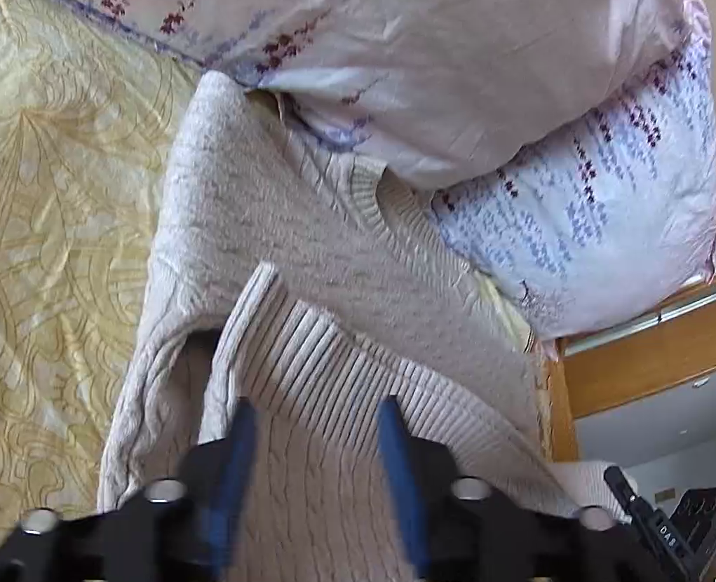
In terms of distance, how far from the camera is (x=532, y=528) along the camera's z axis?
67mm

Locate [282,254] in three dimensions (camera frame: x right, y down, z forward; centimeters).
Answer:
(-3.7, -1.8, 21.0)

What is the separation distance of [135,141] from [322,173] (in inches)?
5.44

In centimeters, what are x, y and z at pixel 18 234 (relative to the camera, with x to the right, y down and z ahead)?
(-12.4, -2.2, 12.2)

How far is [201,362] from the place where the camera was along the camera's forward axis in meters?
0.154

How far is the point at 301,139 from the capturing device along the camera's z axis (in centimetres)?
28.5

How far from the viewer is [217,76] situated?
0.693ft

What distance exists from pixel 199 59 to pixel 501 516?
0.267m

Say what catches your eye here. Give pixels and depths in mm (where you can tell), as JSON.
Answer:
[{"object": "folded hem", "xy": [315, 366], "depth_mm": 165}, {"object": "beige cable-knit sweater", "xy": [266, 240]}]

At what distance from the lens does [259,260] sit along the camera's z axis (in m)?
0.194

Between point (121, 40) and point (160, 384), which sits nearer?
point (160, 384)

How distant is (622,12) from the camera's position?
0.757 feet

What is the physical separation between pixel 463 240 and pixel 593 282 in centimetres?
18.7

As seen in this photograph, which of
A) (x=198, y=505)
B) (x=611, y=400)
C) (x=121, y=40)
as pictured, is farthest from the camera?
(x=611, y=400)

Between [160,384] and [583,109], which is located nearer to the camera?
[160,384]

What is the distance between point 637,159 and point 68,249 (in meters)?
0.484

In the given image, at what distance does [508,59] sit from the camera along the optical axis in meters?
0.236

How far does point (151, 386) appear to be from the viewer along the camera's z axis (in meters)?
0.127
